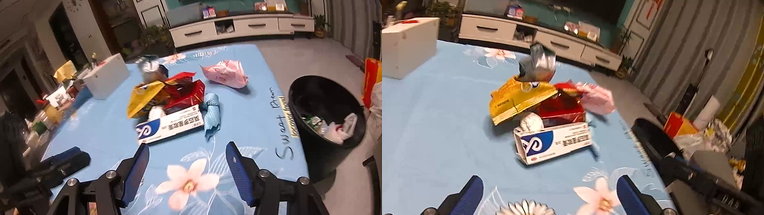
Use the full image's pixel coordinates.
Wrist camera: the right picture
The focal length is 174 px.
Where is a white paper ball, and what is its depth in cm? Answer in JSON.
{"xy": [531, 123], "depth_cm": 27.4}
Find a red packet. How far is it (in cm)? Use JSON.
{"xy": [563, 110], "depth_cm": 31.4}
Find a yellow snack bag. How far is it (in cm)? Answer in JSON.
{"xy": [522, 99], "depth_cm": 25.7}
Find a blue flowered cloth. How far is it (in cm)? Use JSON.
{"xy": [400, 129], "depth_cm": 20.1}
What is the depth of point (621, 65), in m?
2.341
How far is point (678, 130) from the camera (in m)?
1.093
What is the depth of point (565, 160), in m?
0.276
